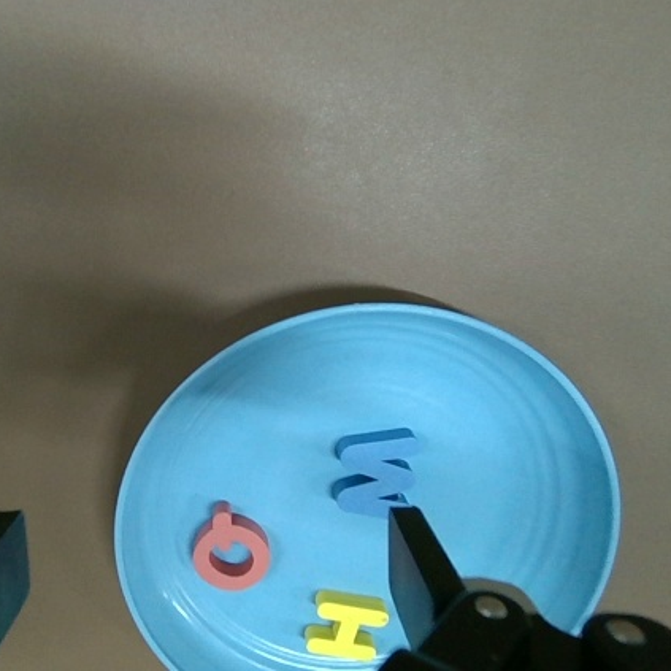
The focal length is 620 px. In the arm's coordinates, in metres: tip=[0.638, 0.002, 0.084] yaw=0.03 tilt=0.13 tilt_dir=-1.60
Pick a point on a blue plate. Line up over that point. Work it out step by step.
Blue plate: at (533, 386)
Spot straight below the gripper: (220, 399)
Offset right in the picture: about 0.120 m
Offset up in the picture: about 0.005 m
Picture right, in the arm's axes = (cos(yaw), sin(yaw)) = (cos(0.03), sin(0.03)) = (1.000, 0.030)
Picture up, in the arm's axes = (-sin(yaw), cos(yaw)) = (-0.030, 1.000)
Move = offset right * picture right + offset up * picture up = 0.120 * (1.000, 0.030) + 0.005 * (-0.030, 1.000) = (0.120, 0.009) m
Goal = tip + move = (0.638, 0.002) + (0.120, 0.009) = (0.758, 0.011) m
Distance to move = sqrt(0.120^2 + 0.009^2) = 0.120 m
Lined up before the move (within 0.02 m)? 0.120 >= 0.02, so no
